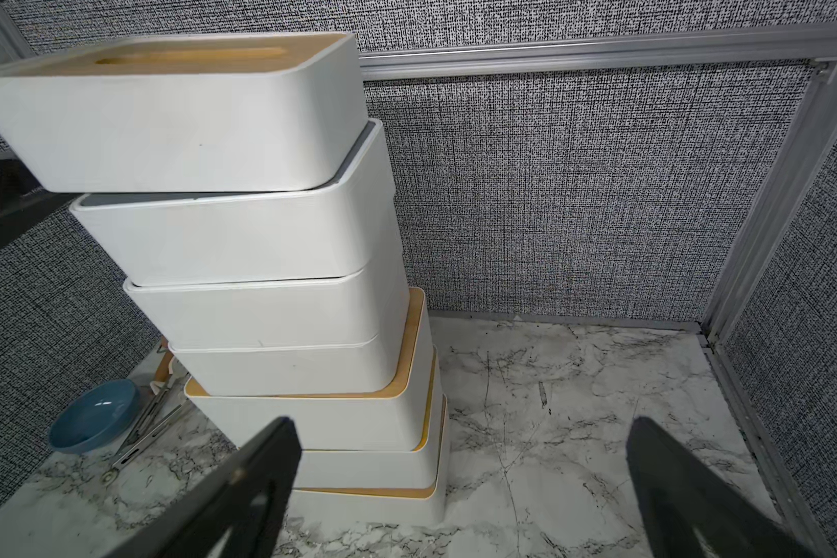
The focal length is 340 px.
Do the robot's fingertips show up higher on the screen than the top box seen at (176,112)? no
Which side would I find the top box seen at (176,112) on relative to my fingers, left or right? left
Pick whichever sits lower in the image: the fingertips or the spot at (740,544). the spot at (740,544)
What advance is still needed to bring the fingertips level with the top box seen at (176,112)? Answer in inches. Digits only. 4.8
